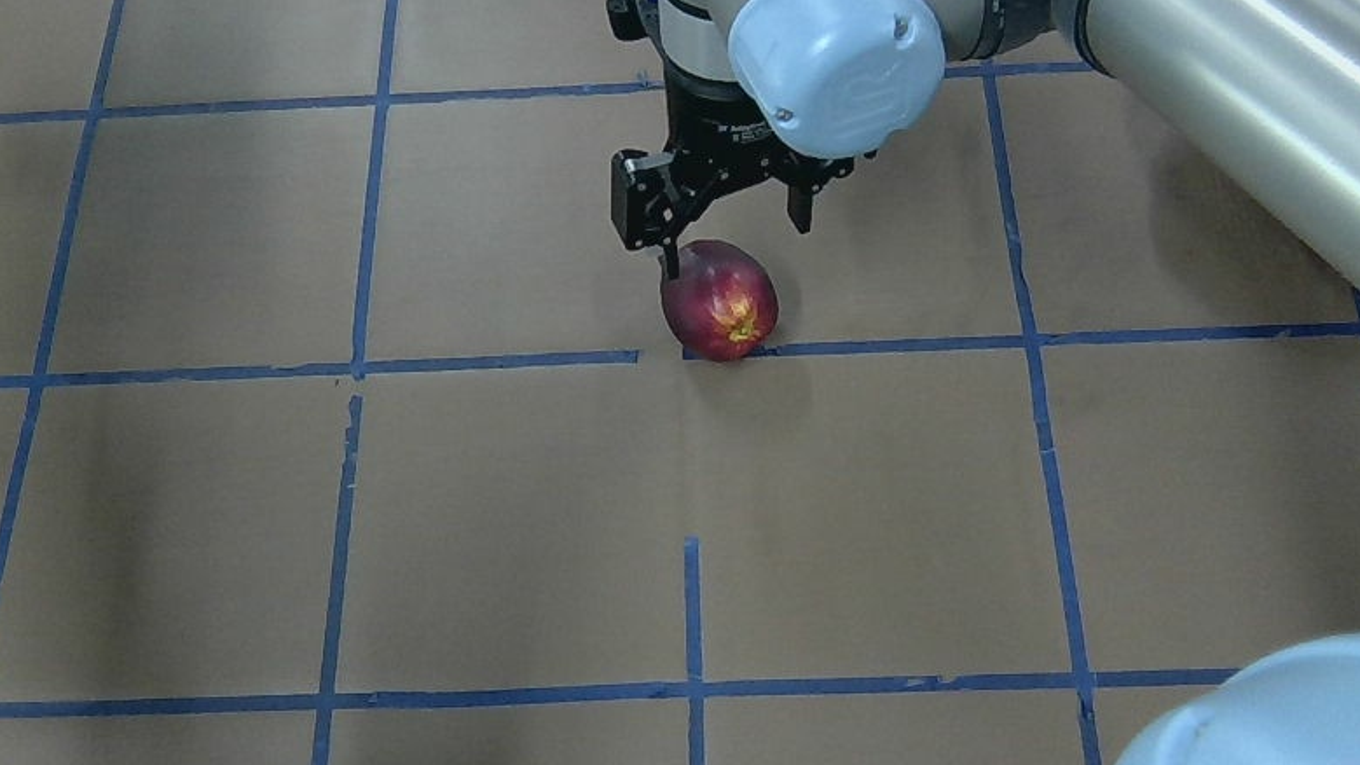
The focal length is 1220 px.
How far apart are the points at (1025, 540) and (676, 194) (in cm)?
33.3
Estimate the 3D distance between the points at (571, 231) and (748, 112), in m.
0.317
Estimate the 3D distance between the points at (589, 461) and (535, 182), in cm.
23.6
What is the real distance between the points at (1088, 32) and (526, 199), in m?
0.541
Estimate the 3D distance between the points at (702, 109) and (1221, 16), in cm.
28.6
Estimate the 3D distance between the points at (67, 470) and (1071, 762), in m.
0.709
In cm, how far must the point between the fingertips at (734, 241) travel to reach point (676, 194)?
7.6
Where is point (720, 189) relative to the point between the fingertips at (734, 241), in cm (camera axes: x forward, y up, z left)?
-7.6, 2.2, 1.3
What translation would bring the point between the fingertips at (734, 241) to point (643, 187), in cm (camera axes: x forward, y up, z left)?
-9.4, 2.1, 5.7
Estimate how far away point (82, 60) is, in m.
1.031
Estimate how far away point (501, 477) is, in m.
0.858
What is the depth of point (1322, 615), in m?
0.783
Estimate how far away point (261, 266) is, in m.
0.938
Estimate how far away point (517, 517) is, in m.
0.838
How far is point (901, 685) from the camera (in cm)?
77.9
